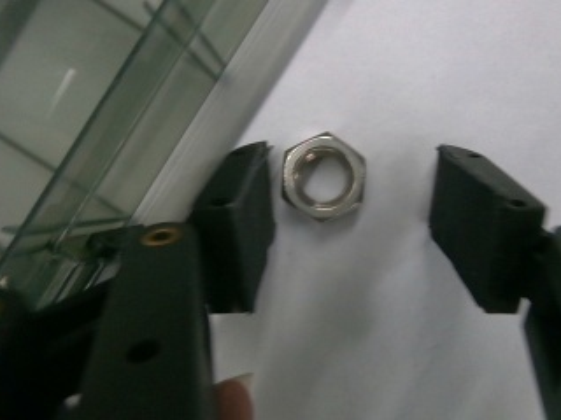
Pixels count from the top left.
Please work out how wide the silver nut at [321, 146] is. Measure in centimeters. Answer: 2.0 centimeters
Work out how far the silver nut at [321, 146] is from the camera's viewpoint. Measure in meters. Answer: 0.095 meters
